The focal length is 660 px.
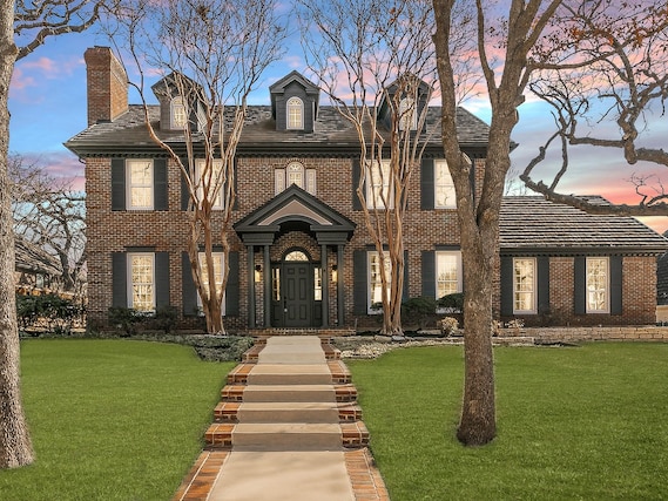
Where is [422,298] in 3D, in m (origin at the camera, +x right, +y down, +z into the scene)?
(2.77, 1.51, 20.74)

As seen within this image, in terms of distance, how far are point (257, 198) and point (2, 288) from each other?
14.7 meters

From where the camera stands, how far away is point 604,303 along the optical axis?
22.5m

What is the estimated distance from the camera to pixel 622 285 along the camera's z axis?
22.6 m

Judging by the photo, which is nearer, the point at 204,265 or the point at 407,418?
the point at 407,418

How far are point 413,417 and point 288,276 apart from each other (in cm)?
1265

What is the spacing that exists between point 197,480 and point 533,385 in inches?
256

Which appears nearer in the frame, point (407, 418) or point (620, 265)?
point (407, 418)

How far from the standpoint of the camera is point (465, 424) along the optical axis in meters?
8.06

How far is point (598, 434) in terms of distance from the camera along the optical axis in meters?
8.16

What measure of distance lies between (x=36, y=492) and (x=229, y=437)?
99.1 inches

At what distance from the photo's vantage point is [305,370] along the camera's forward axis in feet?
37.2

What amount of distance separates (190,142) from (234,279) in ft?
15.5

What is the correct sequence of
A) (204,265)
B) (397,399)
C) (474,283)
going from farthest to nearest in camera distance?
(204,265), (397,399), (474,283)

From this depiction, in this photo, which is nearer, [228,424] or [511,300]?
[228,424]

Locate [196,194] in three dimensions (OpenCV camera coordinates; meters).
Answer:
(-4.14, -1.70, 19.69)

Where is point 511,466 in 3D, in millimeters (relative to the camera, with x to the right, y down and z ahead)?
(1920, 2341, 7158)

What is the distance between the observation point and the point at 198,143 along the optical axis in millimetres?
21188

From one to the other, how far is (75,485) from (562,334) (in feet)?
53.4

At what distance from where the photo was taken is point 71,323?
21157 mm

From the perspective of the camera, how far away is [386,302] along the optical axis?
19071 mm

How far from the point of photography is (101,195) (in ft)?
69.2

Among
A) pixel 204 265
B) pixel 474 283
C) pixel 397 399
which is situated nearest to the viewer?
pixel 474 283
